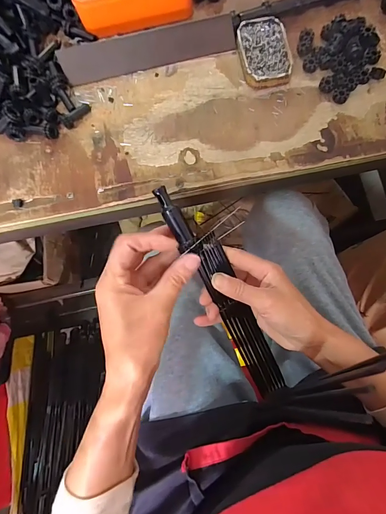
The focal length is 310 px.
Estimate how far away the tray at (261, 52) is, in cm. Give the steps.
Opposite edges: (256, 18), (272, 86)
True size: about 9.1 cm
Size in pixels = sqrt((272 - 256)^2 + (86 - 18)^2) = 70 px
Depth = focal length * true size / size in pixels = 310 * 9.1 / 70 = 40.3 cm
